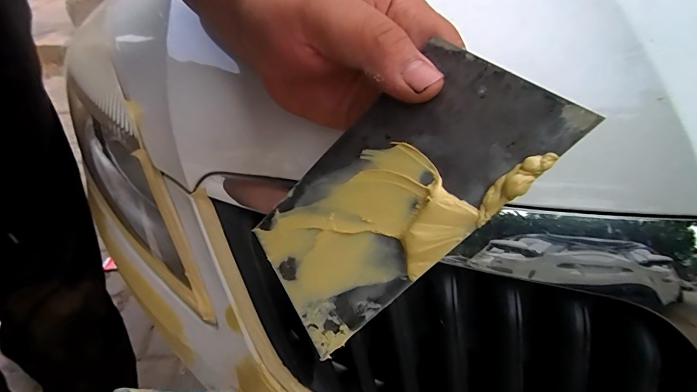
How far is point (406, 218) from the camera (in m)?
0.157
